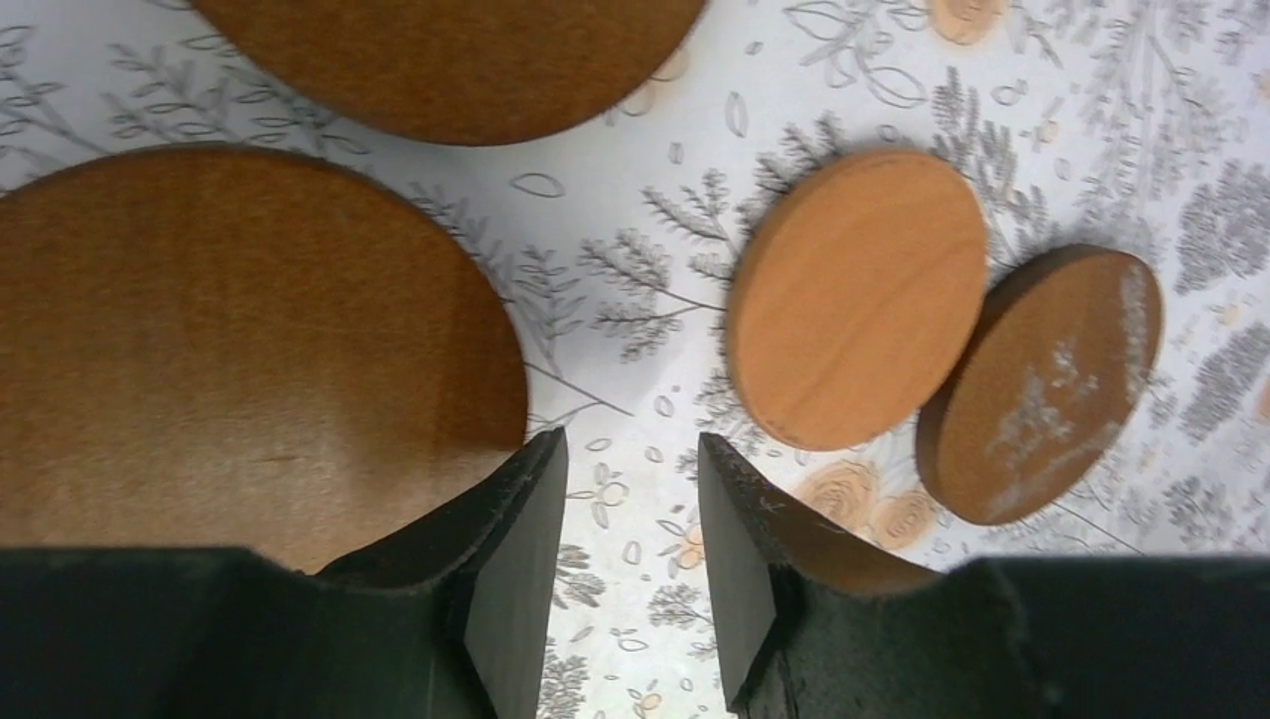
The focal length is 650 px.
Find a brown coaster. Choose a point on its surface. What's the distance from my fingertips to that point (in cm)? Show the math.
Where the fingertips would meet: pixel (628, 448), depth ≈ 14.9 cm
Brown coaster: pixel (1020, 423), depth ≈ 22.8 cm
Forward = object depth - fingertip depth = 22.8 - 14.9 = 7.9 cm
Right of the fingertips ≈ 13.8 cm
Down from the fingertips ≈ 0.1 cm
Straight-line distance = √(forward² + right² + down²) = √(7.9² + 13.8² + 0.1²) = 15.9 cm
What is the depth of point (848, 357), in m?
0.19
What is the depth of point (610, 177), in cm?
14.6
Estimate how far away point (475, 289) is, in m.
0.13
